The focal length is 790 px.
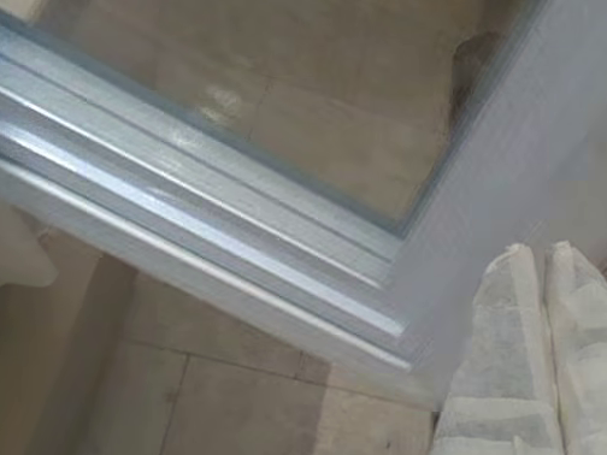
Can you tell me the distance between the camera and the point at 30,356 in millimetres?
893

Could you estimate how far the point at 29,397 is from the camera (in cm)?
86.9

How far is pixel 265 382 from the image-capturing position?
1.40 m

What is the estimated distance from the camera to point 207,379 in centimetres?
138.2

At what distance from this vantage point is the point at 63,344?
90.8cm

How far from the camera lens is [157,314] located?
141.8 centimetres
